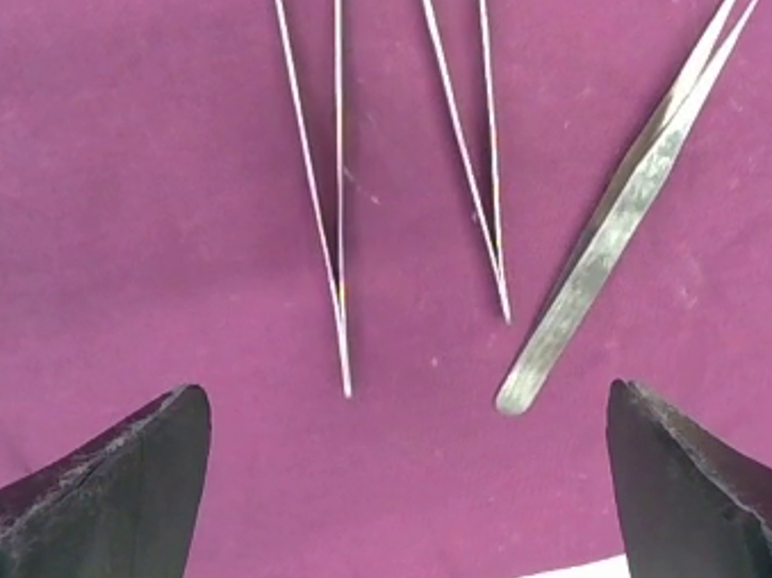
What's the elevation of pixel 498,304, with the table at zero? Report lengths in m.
0.000m
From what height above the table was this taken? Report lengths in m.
0.214m
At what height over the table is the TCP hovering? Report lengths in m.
0.084m
